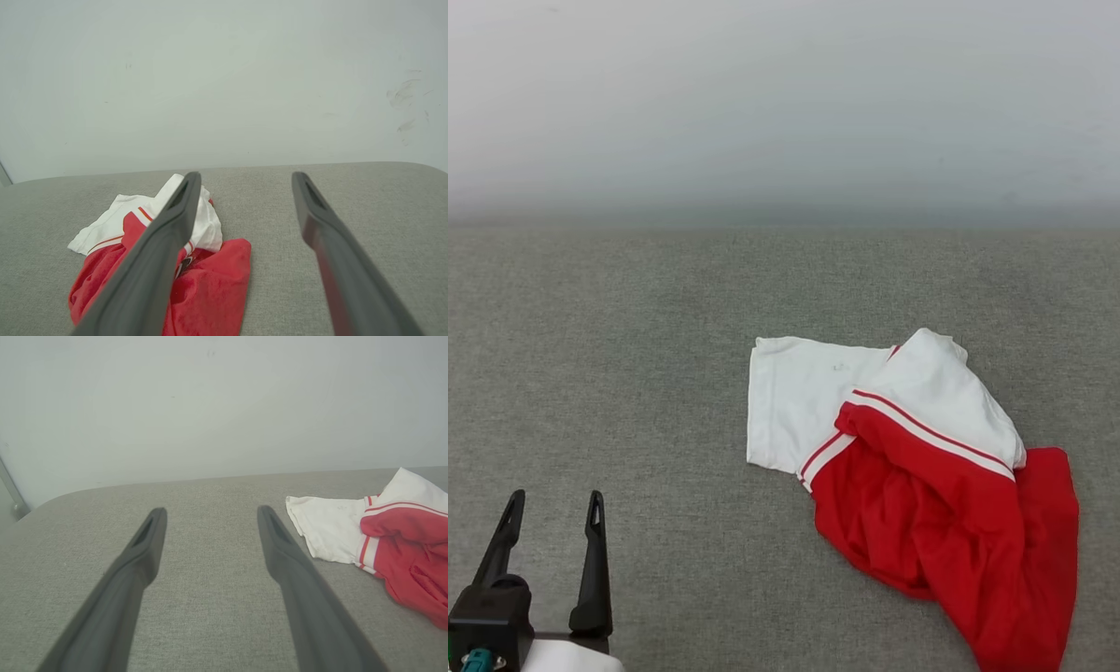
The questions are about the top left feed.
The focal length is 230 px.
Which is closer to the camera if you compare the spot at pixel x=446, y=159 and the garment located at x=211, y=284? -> the garment located at x=211, y=284
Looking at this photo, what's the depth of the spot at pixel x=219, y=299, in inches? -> around 7.9 in
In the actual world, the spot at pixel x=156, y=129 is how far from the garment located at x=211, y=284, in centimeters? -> around 59.3 cm
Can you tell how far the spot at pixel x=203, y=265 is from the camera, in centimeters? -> around 23.0 cm
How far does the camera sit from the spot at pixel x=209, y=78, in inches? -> around 24.6 in
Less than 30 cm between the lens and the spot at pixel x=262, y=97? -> no
